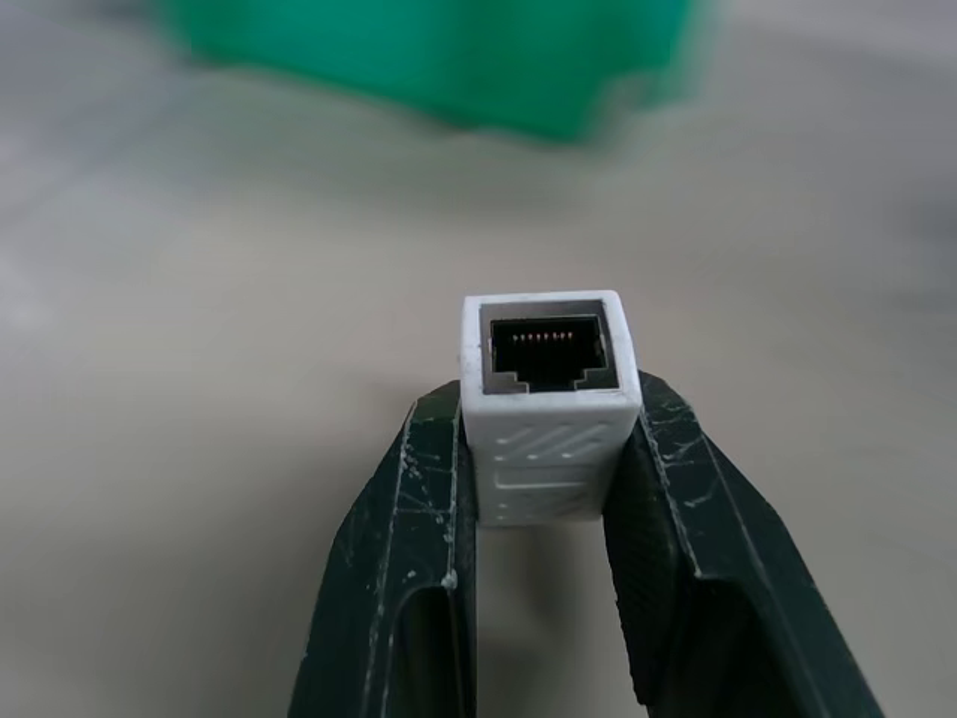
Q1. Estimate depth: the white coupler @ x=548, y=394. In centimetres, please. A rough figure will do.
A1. Maybe 7 centimetres.

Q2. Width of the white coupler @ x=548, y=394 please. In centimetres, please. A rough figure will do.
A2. 2 centimetres

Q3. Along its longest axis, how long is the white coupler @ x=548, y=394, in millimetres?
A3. Looks like 32 millimetres.

